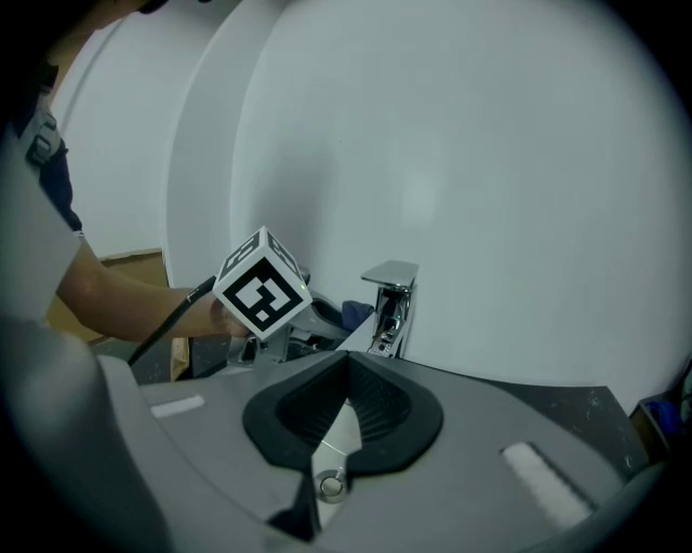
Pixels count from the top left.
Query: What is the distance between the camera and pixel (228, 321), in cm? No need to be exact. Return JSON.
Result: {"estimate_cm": 15}
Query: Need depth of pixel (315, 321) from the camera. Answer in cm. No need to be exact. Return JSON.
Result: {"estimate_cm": 18}
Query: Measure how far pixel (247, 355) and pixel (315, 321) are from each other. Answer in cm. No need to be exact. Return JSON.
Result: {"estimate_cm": 10}
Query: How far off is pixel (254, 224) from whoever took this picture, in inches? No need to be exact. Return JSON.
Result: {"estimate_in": 15}
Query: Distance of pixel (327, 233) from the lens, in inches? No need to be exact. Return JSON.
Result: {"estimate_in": 12}
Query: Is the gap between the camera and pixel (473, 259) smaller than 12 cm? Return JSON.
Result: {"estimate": false}
